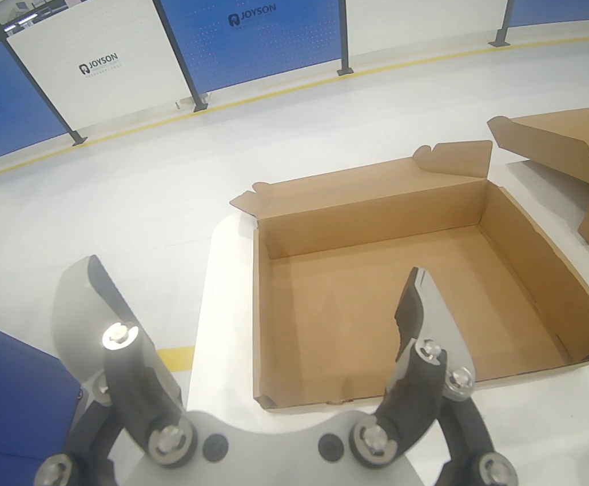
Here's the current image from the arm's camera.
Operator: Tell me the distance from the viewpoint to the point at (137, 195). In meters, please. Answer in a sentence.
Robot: The estimated depth of the point at (137, 195) from the camera is 1.993 m.
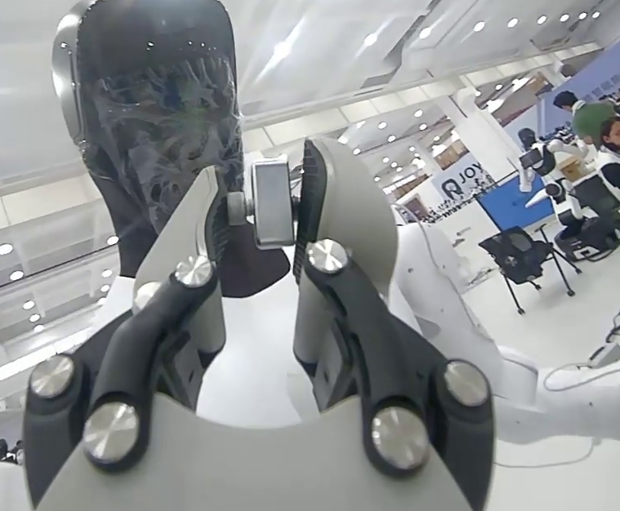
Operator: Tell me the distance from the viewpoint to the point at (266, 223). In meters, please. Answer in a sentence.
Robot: The estimated depth of the point at (266, 223) from the camera is 0.120 m.
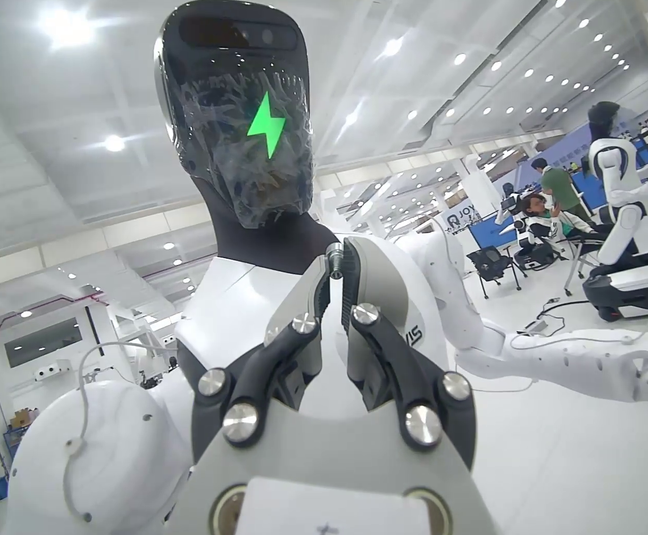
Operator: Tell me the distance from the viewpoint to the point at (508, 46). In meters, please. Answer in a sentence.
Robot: The estimated depth of the point at (508, 46) from the camera is 4.193 m.
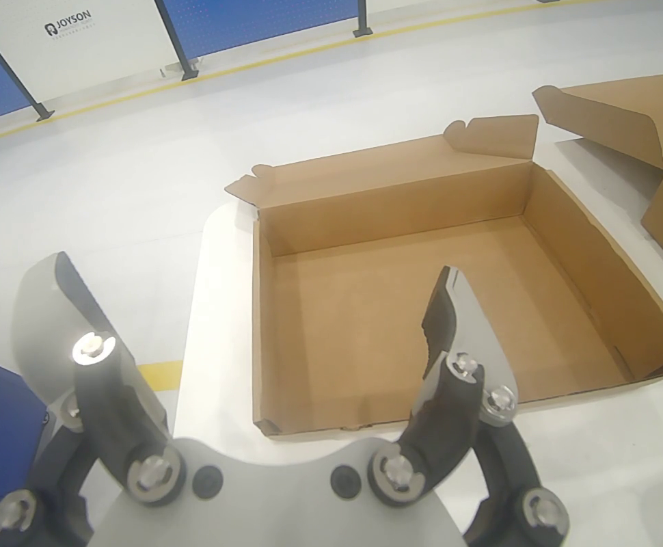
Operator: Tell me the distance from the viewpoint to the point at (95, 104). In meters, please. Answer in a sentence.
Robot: The estimated depth of the point at (95, 104) from the camera is 2.582 m.
